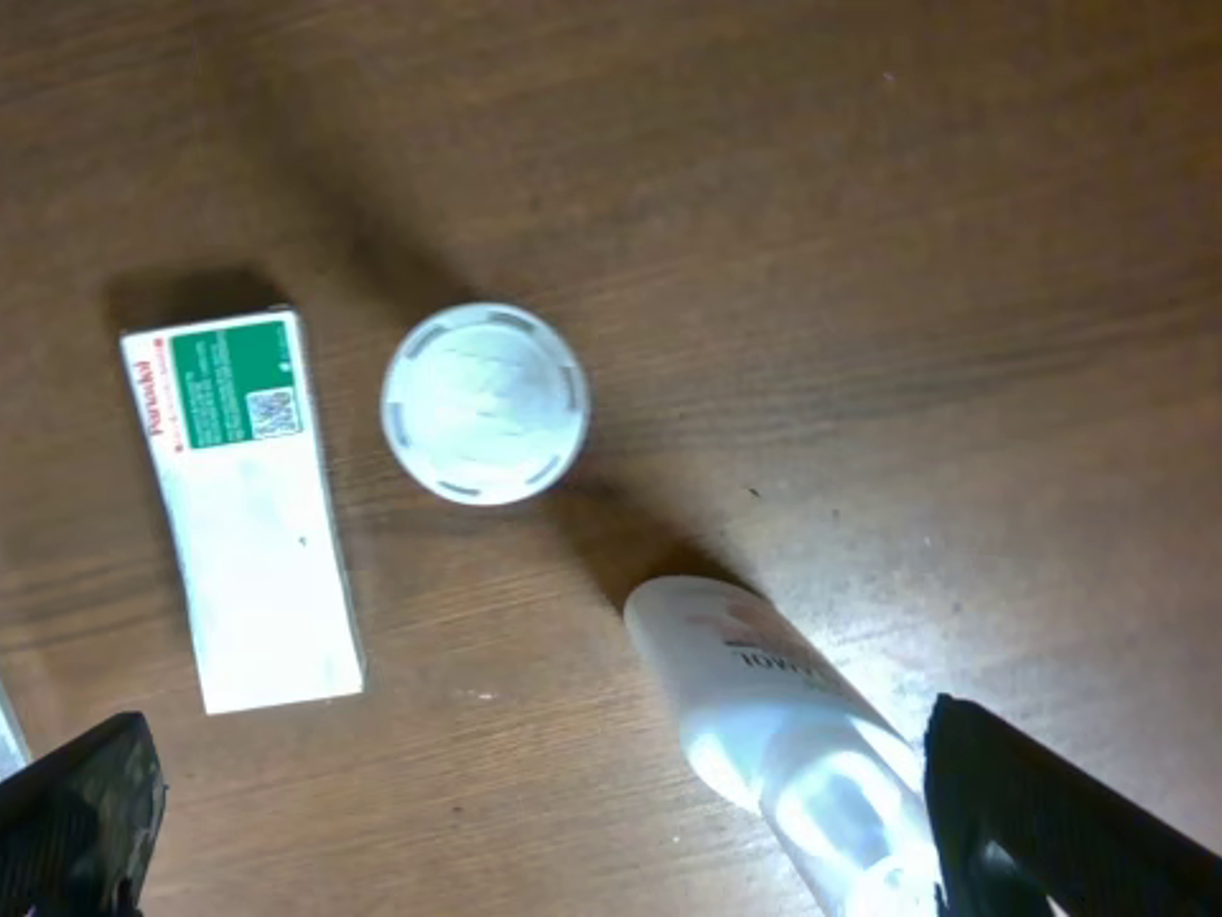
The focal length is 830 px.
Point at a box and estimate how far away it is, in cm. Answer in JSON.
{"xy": [215, 370], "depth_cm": 24.2}
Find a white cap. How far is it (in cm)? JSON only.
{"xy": [484, 396], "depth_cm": 13.8}
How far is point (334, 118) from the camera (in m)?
0.258
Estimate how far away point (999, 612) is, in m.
0.297
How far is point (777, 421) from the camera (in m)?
0.281
